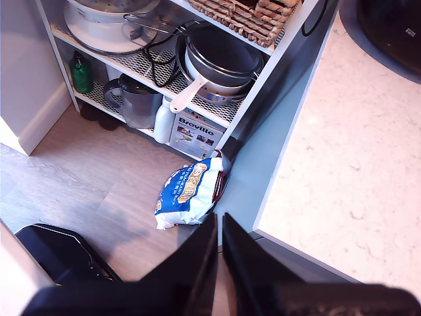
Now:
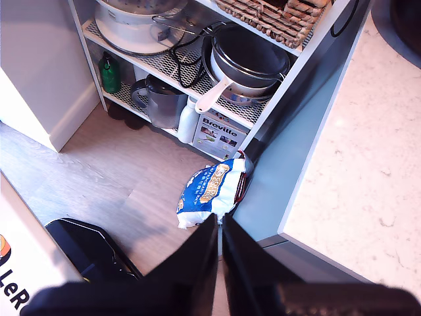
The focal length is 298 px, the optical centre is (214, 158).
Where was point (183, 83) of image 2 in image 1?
[158, 83]
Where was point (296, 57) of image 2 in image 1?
[268, 56]
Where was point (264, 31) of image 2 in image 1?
[237, 31]
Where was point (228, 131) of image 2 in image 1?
[205, 130]
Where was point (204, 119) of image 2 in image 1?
[180, 118]
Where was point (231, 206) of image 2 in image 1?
[209, 205]
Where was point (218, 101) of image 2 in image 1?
[193, 100]
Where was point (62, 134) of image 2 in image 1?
[32, 137]
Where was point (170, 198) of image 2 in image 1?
[148, 199]
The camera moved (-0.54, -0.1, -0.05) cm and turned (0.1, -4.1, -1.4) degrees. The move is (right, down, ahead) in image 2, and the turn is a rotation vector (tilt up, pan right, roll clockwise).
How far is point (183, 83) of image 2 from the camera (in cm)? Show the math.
Match in image 1: (158, 83)
Lens distortion: small
With the camera's turn undone = (158, 83) rotated by (-0.1, 4.1, 1.4) degrees = (182, 83)
Disparity in x = 182 - 183 = -1 px, too small to triangulate
Depth ≈ 89.3 cm
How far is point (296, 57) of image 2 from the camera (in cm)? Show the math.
Match in image 1: (268, 56)
Lens distortion: small
With the camera's turn undone = (268, 56) rotated by (-0.1, 4.1, 1.4) degrees = (293, 57)
Disparity in x = 293 - 296 = -3 px, too small to triangulate
Depth ≈ 82.0 cm
